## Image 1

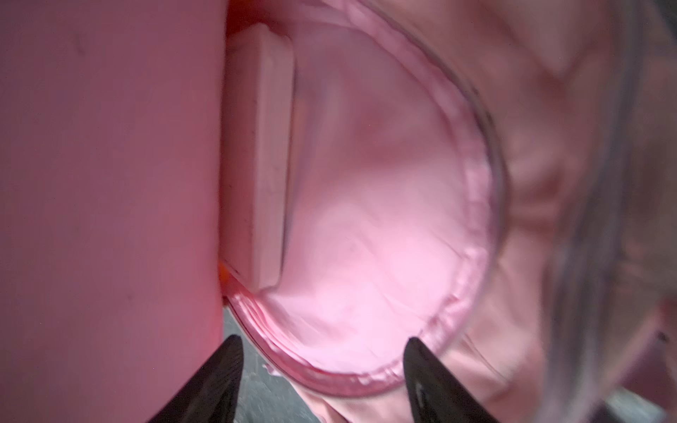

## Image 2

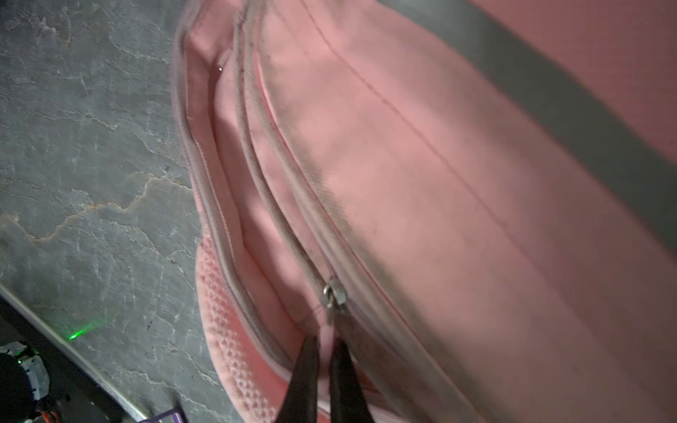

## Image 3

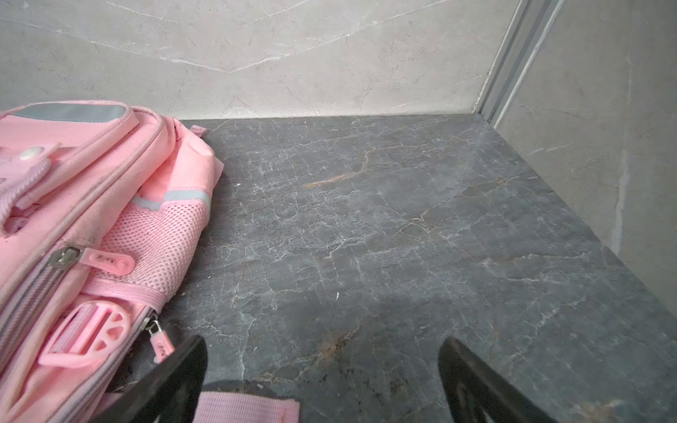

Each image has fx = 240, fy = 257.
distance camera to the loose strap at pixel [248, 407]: 14.6 centimeters.
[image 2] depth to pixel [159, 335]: 19.2 centimeters.
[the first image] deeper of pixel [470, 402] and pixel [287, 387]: Pixel [287, 387].
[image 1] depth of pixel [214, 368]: 7.9 centimeters.
